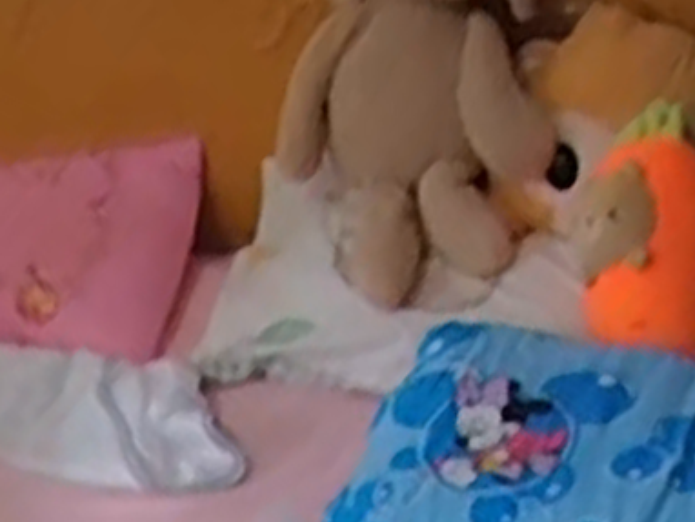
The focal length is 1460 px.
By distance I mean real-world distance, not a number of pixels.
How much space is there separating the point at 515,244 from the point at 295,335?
0.950ft

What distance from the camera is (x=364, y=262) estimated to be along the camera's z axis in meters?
1.805

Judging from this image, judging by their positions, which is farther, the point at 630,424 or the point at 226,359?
the point at 226,359

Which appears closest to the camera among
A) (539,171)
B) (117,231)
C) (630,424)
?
(630,424)

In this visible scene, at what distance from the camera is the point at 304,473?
1.580m

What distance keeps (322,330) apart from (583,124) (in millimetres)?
394

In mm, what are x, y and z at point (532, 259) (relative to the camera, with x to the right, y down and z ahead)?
(218, -2, 1729)

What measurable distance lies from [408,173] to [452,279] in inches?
5.42

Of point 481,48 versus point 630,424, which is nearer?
point 630,424

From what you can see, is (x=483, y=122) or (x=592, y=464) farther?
(x=483, y=122)

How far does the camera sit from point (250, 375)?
5.869 ft

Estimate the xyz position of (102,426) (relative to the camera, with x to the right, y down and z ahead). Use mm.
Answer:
(-286, 194, 1704)

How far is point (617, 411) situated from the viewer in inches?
53.73

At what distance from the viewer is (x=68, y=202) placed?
6.812 feet

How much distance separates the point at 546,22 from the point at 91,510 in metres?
0.773

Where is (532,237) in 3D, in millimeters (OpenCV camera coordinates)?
(224, -29, 1774)

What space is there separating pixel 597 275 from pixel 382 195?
296mm

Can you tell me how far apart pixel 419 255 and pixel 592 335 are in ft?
0.767

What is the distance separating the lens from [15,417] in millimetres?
1756

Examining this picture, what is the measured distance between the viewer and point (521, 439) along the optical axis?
1385 mm

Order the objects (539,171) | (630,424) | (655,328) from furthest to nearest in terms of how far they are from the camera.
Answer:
(539,171) > (655,328) > (630,424)

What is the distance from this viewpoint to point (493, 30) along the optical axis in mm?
1723

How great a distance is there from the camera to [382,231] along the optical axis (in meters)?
1.769
